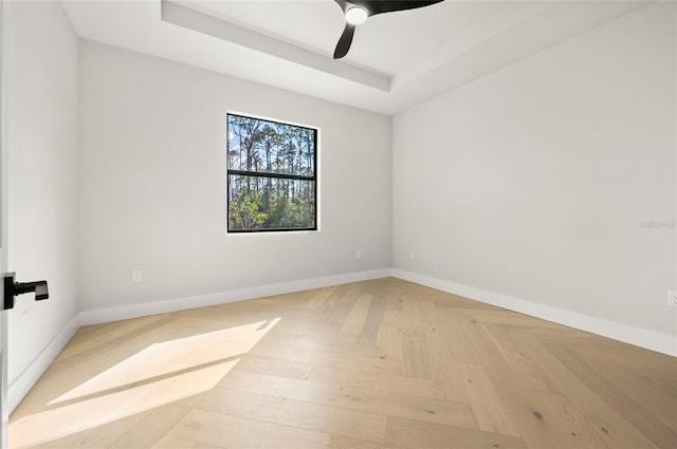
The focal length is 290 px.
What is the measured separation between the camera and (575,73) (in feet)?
7.97

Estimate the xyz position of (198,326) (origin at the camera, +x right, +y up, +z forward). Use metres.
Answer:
(-1.16, -0.85, 2.42)

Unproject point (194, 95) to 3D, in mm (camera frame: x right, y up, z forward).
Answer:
(-1415, 1265, 2863)

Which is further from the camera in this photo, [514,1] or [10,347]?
[514,1]

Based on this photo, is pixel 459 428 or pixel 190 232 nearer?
pixel 459 428

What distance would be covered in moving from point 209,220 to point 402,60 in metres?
2.67

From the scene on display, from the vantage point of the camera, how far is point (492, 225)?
3.11m

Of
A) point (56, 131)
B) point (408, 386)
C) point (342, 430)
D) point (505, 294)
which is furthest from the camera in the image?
point (505, 294)

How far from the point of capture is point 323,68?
301 centimetres

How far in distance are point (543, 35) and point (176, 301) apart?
3.98m

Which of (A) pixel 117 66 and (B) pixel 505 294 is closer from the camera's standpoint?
(A) pixel 117 66

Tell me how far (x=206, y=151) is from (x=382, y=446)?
283cm

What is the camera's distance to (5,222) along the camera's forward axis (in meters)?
0.58

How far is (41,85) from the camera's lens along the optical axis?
171cm

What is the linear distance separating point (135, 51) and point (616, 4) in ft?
12.5

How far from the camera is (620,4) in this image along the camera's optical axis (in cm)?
207

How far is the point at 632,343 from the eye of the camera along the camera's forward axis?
214 centimetres

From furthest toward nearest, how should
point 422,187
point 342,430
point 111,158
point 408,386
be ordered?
point 422,187, point 111,158, point 408,386, point 342,430

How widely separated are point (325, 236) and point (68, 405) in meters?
2.73

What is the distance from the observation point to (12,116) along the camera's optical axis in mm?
1420

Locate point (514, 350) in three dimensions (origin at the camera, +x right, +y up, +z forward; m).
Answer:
(1.24, -0.88, 2.05)

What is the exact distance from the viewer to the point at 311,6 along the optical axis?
237 cm

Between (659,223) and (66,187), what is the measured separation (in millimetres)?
4234
